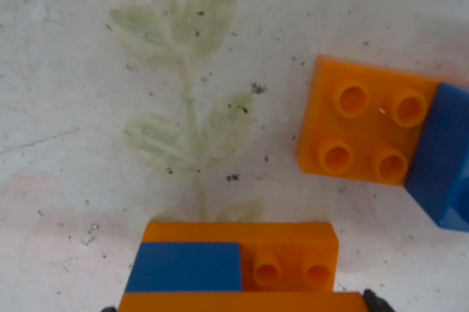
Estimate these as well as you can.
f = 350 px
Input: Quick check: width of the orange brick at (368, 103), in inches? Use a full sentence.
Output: The physical width of the orange brick at (368, 103) comes out to 1.3 in.
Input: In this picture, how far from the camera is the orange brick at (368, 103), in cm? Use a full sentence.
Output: From where the picture was taken, the orange brick at (368, 103) is about 9.6 cm away.
